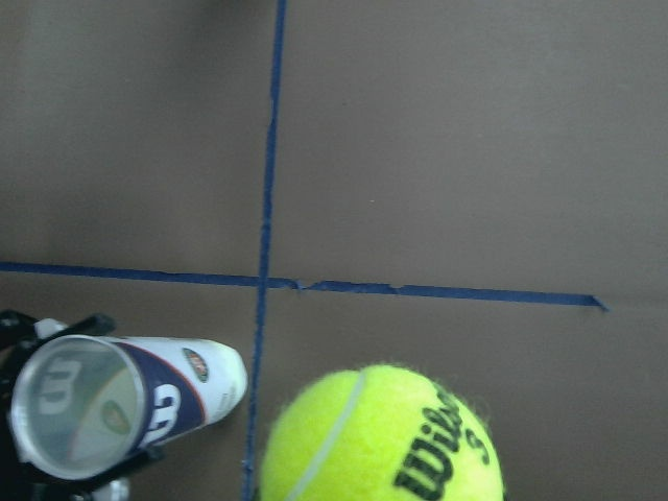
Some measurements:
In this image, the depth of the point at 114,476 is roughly 261 mm.
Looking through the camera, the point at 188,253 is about 491 mm away.
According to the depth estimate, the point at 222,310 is 477 mm from the camera.
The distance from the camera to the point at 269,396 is 459 mm.
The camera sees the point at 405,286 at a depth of 456 mm.
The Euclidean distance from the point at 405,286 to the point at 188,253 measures 221 mm.
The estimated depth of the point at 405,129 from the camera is 477 mm.
